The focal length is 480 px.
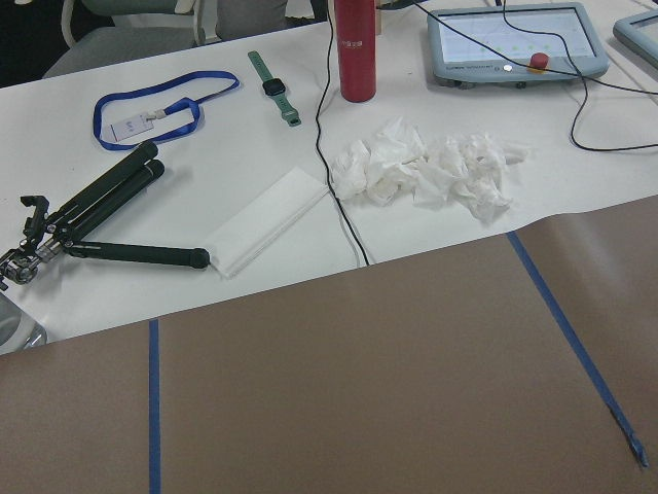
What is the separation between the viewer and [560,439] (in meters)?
0.406

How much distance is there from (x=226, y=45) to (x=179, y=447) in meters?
0.835

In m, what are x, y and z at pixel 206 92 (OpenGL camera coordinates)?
(-0.235, 0.300, -0.911)

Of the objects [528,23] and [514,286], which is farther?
[528,23]

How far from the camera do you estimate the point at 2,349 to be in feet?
1.787

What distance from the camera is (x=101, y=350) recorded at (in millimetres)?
493

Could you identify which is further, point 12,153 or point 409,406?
point 12,153

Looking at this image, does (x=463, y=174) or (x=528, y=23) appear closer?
(x=463, y=174)

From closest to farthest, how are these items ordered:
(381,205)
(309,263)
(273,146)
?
(309,263) → (381,205) → (273,146)

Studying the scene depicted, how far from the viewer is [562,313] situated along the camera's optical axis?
0.473 meters

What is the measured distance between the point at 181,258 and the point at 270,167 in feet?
0.724

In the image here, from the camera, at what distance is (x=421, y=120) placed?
0.813 meters

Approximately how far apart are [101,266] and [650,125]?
0.876 meters

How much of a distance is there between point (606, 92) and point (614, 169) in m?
0.183

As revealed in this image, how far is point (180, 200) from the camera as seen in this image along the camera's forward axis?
75.1cm

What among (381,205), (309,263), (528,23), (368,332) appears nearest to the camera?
(368,332)

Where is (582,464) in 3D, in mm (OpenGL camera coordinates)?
(209, -178, -393)

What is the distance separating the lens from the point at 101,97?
0.927m

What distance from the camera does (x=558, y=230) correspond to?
528mm

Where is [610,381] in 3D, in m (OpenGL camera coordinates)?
(0.254, -0.119, -0.431)

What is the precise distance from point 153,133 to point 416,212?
491 millimetres

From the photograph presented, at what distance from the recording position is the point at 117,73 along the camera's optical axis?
0.973m

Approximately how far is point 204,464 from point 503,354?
0.956ft
